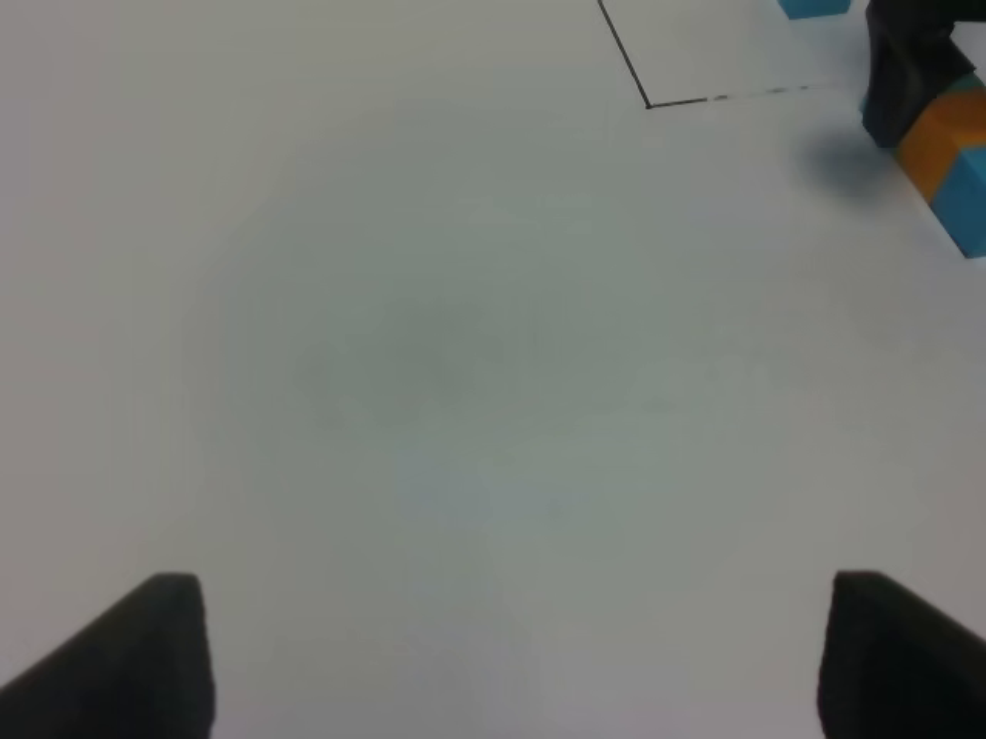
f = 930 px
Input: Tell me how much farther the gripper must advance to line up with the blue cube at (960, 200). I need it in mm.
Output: 380 mm
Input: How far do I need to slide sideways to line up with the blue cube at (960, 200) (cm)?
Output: 23.6 cm to the right
